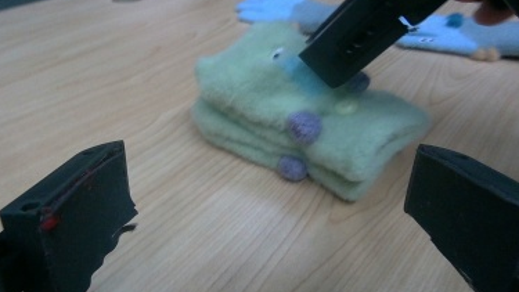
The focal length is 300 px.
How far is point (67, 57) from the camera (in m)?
0.281
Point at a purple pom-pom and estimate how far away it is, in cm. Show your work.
Position in the image: (303, 121)
Endpoints: (288, 128), (320, 128)
Size in the image = 320 - 288 = 32 px
Physical size: about 1.5 cm
Depth = focal length * physical size / size in the image = 300 * 1.5 / 32 = 14.1 cm
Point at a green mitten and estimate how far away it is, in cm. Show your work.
Position in the image: (325, 133)
Endpoints: (210, 57), (381, 168)
Size in the image = sqrt((381 - 210)^2 + (168 - 57)^2) = 204 px
Physical size: about 10.4 cm
Depth = focal length * physical size / size in the image = 300 * 10.4 / 204 = 15.3 cm
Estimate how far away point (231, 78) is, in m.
0.155
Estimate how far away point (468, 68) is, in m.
0.241
